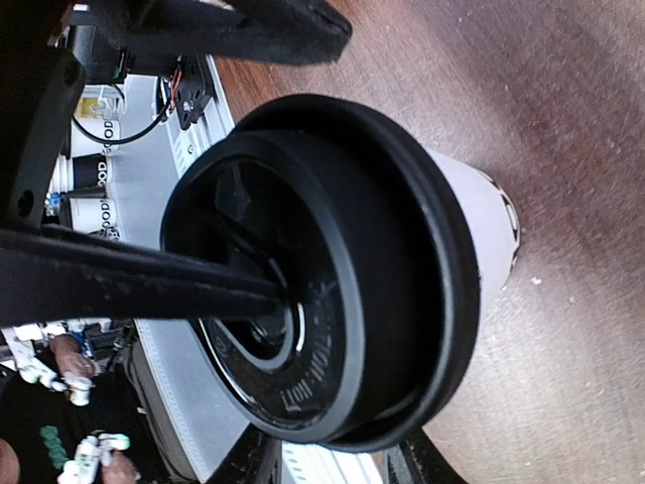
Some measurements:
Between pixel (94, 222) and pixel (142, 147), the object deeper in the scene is pixel (94, 222).
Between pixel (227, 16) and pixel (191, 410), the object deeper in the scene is pixel (191, 410).
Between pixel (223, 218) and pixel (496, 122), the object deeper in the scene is pixel (496, 122).
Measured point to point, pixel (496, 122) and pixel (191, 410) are 55.8 cm apart.
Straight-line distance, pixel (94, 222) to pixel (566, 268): 77.6 cm.
